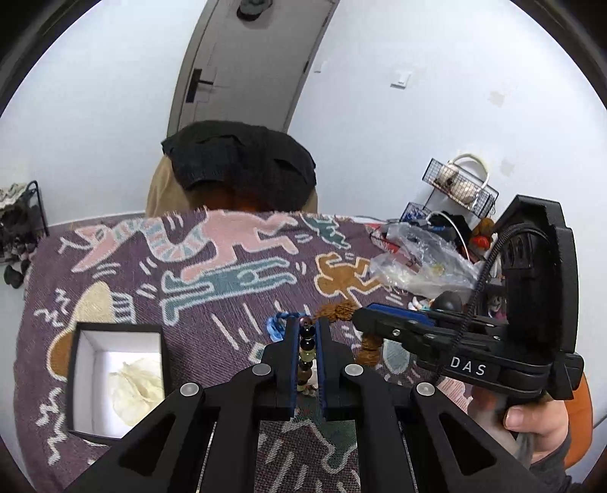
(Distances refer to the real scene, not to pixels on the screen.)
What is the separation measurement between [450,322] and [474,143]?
87.7 centimetres

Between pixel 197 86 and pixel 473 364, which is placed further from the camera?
pixel 197 86

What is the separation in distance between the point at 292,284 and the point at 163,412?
0.34m

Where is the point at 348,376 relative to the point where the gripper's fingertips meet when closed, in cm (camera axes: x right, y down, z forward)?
(1.6, 0.6, -5.4)

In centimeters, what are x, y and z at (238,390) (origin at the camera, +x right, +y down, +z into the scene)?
(-2.3, 4.3, 6.8)

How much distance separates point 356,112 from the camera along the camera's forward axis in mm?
1069

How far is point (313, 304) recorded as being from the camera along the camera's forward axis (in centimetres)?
36.6

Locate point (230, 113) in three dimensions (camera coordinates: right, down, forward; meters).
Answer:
(-0.507, -1.013, 1.283)

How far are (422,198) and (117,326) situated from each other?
1.04 meters

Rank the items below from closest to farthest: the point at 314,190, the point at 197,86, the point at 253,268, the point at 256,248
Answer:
the point at 253,268 → the point at 256,248 → the point at 314,190 → the point at 197,86

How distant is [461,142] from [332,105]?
835mm

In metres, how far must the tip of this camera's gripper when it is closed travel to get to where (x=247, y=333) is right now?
0.18

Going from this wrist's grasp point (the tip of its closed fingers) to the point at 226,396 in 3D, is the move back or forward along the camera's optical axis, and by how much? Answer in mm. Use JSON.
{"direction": "back", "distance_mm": 66}

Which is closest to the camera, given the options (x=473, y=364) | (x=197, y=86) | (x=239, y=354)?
(x=473, y=364)

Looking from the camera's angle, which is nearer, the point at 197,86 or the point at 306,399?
the point at 306,399

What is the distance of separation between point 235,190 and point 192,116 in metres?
1.03

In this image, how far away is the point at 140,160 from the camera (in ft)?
3.73

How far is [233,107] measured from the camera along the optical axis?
1263 millimetres

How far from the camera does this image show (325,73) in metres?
1.18

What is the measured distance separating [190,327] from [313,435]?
0.20 m

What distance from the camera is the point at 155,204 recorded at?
0.51 metres

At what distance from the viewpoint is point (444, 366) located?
9.0 cm

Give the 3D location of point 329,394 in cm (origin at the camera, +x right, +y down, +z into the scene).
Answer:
(0.8, 4.6, 7.3)

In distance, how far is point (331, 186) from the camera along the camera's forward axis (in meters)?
1.32

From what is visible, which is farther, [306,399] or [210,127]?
[210,127]

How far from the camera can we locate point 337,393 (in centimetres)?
7.3

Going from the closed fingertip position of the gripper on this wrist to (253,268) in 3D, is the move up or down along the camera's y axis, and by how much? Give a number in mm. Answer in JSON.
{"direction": "up", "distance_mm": 26}
